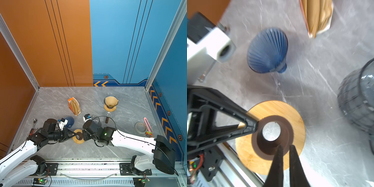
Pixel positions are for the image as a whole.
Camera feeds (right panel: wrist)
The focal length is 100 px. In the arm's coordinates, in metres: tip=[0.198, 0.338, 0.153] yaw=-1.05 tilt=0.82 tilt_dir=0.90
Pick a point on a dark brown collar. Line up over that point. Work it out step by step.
Dark brown collar: pixel (287, 128)
Going straight down, the gripper lands at: (304, 139)
Offset right in the image: about -0.020 m
Offset up in the image: about 0.016 m
Image right, in the arm's axes = (cos(yaw), sin(yaw)) = (cos(-1.05), sin(-1.05)) = (0.498, -0.867)
Image up, in the arm's axes = (-sin(yaw), cos(yaw)) = (0.867, 0.498)
Move = offset right * image right + offset up * image up = -0.020 * (0.498, -0.867) + 0.016 * (0.867, 0.498) = (0.004, 0.025) m
New position = tip + move = (0.198, 0.338) + (0.004, 0.025) = (0.202, 0.363) m
Length of the move = sqrt(0.004^2 + 0.025^2) = 0.025 m
Already lined up (within 0.02 m)? 0.025 >= 0.02, so no
